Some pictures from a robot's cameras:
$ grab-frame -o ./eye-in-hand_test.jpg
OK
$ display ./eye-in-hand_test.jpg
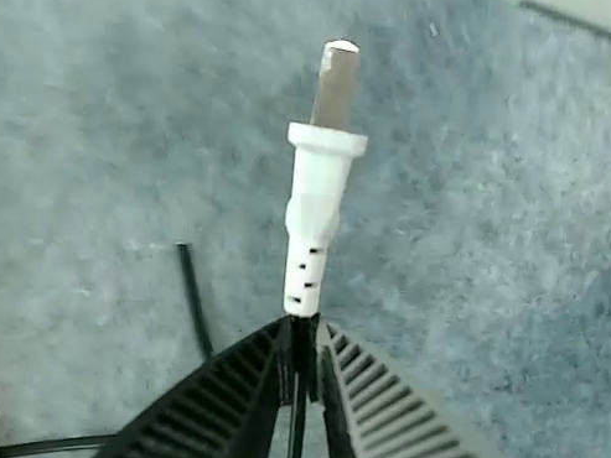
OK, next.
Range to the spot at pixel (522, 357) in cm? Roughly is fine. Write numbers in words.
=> twenty centimetres
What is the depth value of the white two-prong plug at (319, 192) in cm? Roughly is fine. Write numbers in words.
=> thirteen centimetres
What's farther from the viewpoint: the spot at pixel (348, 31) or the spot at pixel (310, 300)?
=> the spot at pixel (348, 31)
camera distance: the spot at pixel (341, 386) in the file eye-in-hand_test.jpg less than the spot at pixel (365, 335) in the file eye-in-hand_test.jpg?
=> yes
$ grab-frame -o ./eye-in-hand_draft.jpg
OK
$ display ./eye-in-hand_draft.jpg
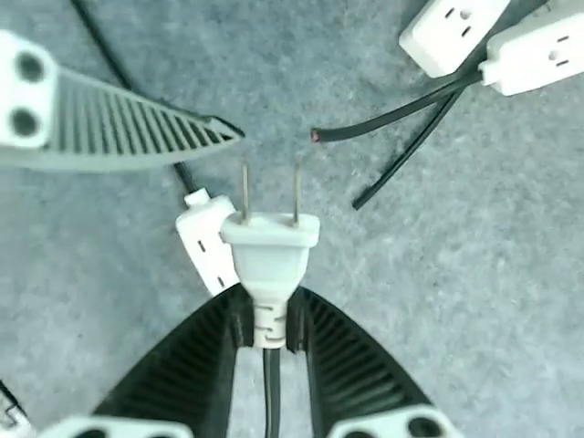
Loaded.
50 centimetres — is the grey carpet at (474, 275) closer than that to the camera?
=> yes
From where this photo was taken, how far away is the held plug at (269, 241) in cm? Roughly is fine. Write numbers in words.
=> eleven centimetres
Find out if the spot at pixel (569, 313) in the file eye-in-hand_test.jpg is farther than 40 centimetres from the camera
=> no
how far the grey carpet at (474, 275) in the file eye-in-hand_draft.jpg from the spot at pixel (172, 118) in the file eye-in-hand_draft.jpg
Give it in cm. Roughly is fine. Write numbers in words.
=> twenty-one centimetres
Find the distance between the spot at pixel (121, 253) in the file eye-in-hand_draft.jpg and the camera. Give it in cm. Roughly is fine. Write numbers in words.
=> twenty-two centimetres
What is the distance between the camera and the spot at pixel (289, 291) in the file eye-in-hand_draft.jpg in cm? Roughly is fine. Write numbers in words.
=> twelve centimetres
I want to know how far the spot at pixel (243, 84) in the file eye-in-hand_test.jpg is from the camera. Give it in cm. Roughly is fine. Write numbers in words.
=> twenty-one centimetres
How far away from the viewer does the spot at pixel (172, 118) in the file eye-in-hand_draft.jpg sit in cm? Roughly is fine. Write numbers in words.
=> eleven centimetres
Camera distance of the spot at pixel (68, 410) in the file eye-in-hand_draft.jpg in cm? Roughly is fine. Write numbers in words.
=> twenty-four centimetres
